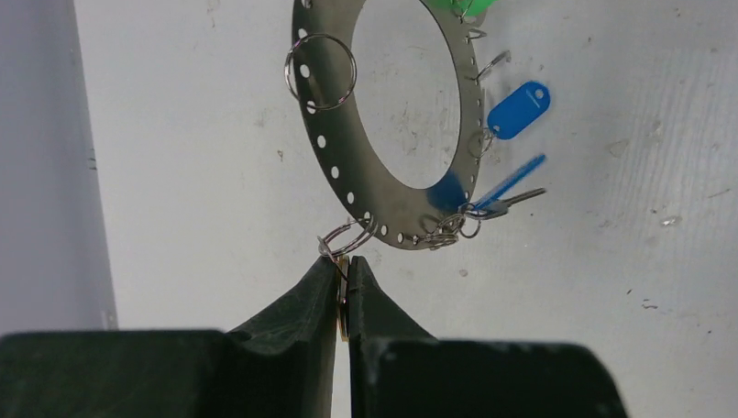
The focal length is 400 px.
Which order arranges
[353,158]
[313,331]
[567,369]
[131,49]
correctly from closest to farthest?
[567,369], [313,331], [353,158], [131,49]

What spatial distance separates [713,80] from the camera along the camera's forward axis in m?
0.243

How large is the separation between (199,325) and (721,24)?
0.536m

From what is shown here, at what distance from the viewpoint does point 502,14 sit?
279 mm

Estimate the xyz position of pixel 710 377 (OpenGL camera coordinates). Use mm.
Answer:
(236, -116, -274)

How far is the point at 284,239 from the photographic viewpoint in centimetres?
39.4

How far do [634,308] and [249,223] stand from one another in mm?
342

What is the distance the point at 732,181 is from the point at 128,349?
12.92 inches

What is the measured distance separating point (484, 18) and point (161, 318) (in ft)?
1.622

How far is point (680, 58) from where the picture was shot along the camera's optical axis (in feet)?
0.809

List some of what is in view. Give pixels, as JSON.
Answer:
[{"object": "keyring", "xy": [346, 238]}, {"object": "thin brass-edged key", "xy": [344, 301]}]

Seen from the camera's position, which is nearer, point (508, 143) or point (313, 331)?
point (313, 331)

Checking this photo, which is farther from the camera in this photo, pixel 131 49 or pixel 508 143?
pixel 131 49

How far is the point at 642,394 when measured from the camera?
11.56 inches

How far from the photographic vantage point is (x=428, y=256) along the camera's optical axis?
33.8cm

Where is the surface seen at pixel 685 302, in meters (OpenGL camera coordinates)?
(0.215, -0.063, -0.271)

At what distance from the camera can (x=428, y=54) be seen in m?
0.304

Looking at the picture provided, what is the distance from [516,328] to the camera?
0.321m
